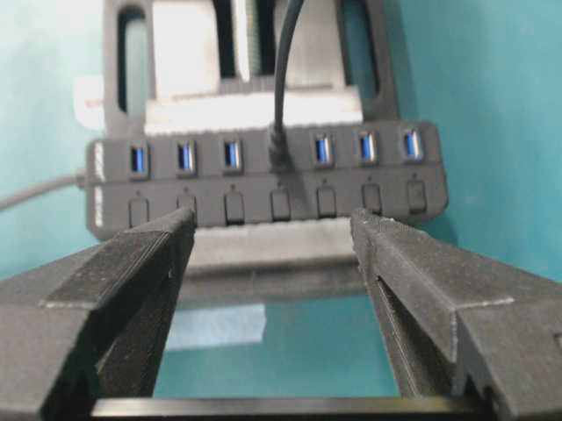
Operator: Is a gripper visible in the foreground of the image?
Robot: Yes, it is.
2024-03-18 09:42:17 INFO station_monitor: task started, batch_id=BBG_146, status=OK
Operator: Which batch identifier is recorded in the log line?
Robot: The recorded batch identifier is BBG_146.
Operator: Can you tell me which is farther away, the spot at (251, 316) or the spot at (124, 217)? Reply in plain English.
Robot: The more distant is the spot at (251, 316).
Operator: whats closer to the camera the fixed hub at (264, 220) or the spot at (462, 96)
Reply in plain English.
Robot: It's the fixed hub at (264, 220).
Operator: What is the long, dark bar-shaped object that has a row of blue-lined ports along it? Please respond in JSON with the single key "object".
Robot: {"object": "USB hub"}
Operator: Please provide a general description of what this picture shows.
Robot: The picture shows a dark multi-port hub with cables attached, mounted on a fixture above a teal surface, with the two dark fingers of a gripper in the foreground.
